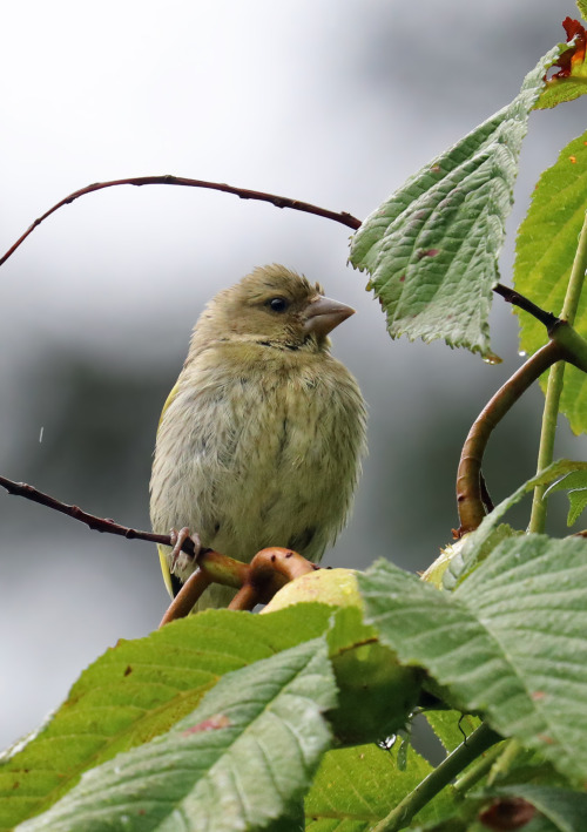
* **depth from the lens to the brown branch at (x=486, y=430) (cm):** 55.6
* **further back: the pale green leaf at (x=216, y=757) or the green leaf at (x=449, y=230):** green leaf
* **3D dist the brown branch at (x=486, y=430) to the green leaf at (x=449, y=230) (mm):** 69
